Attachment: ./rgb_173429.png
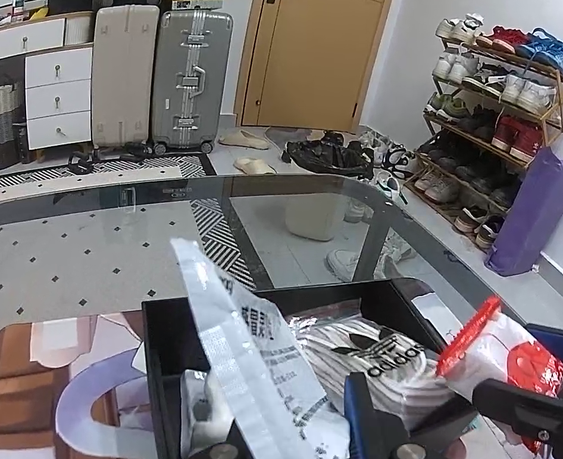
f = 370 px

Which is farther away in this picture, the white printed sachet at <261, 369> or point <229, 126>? point <229, 126>
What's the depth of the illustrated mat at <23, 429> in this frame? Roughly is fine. 0.2 metres
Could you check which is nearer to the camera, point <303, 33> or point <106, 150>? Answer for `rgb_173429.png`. point <106, 150>
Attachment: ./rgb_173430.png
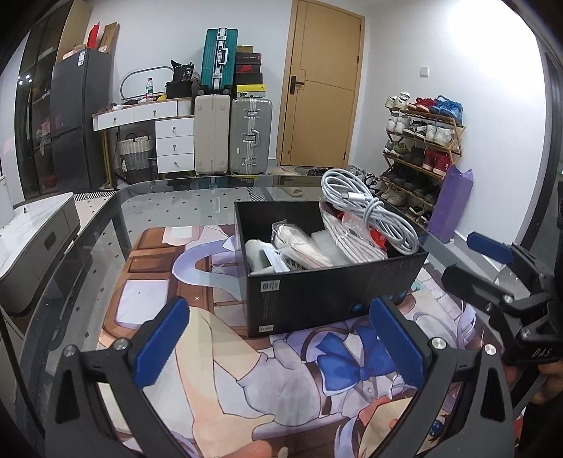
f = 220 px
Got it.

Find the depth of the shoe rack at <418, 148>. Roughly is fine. 1.4 metres
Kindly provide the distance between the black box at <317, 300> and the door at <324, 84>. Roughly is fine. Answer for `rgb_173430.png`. 2.5 metres
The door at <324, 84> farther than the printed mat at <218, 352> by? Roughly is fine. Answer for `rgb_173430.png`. 1.8 metres
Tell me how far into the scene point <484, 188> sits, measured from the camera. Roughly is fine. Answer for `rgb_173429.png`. 1.4 metres
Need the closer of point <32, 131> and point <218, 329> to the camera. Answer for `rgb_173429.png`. point <218, 329>
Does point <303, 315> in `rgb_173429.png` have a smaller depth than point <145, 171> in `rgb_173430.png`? yes
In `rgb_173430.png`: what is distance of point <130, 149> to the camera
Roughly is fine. 1.5 metres
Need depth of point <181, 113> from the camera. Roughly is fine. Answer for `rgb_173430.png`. 1.4 metres
